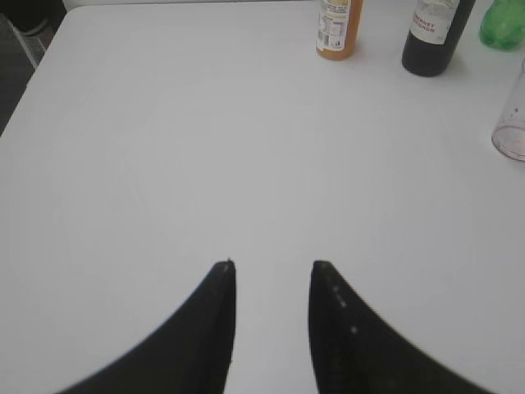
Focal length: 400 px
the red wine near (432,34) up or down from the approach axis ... up
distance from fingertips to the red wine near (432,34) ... 0.443 m
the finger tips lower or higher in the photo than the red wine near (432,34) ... lower
